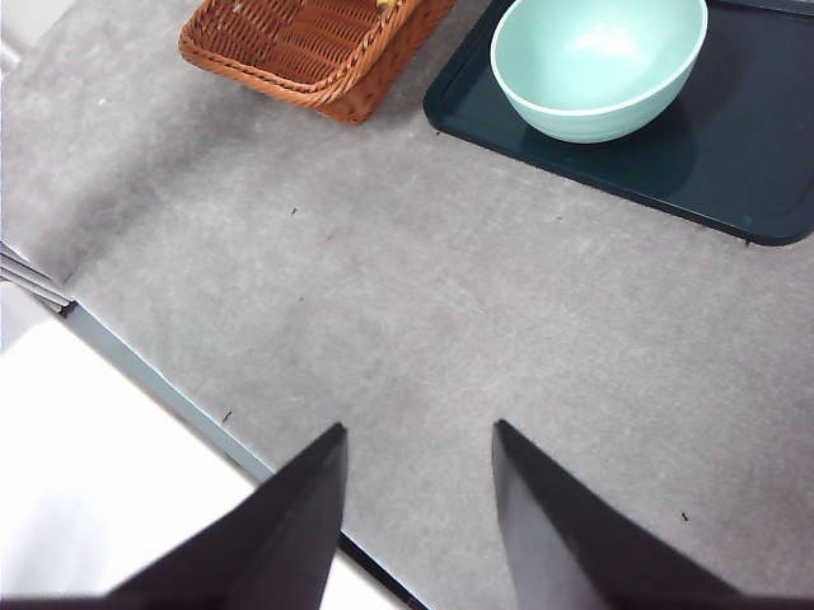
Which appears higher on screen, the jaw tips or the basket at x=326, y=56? The basket at x=326, y=56
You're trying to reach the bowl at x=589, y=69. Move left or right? Right
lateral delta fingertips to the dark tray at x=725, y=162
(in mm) 177mm to the right
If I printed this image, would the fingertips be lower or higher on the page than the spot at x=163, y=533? Higher
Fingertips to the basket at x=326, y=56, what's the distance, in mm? 434mm
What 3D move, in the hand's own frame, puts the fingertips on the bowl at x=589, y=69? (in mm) 115mm to the right, 79mm up, 311mm forward
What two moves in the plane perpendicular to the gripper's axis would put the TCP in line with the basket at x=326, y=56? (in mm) 76mm to the left, 91mm up
